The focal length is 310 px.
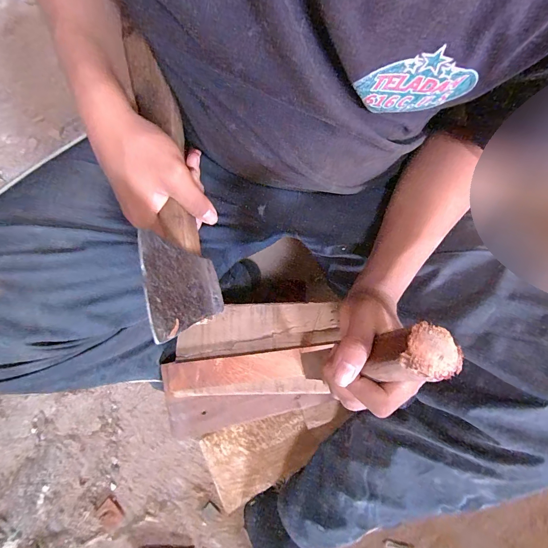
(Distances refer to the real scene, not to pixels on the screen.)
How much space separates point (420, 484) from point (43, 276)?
447 millimetres

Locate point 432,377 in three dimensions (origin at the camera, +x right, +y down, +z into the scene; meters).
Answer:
(0.090, 0.059, 0.179)

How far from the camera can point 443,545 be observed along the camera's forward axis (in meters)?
0.543

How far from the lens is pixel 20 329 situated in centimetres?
23.6

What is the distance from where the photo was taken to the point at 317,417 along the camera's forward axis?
50.5 centimetres

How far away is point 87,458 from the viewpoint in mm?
599

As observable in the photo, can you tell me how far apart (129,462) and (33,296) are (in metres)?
0.501

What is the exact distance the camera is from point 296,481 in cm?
49.4

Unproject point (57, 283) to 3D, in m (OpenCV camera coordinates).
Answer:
(-0.175, 0.007, 0.254)

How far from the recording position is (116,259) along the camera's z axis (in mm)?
284

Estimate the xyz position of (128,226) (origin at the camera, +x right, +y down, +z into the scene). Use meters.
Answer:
(-0.137, -0.044, 0.294)

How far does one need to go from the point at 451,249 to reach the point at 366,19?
9.50 inches

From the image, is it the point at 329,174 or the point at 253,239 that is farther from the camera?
the point at 253,239

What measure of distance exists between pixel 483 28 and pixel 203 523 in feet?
2.441

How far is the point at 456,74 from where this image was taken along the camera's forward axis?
0.207 metres

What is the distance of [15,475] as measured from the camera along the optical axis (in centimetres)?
59.9

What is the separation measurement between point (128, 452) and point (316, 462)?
0.372m

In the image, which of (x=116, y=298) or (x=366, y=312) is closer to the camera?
(x=366, y=312)

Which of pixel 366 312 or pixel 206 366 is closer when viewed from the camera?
pixel 366 312

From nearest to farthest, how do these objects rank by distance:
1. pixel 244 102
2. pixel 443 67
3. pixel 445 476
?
pixel 443 67
pixel 244 102
pixel 445 476

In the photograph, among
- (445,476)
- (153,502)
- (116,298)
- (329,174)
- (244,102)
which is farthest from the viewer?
(153,502)

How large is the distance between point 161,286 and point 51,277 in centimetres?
10.3

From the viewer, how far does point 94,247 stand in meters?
0.274
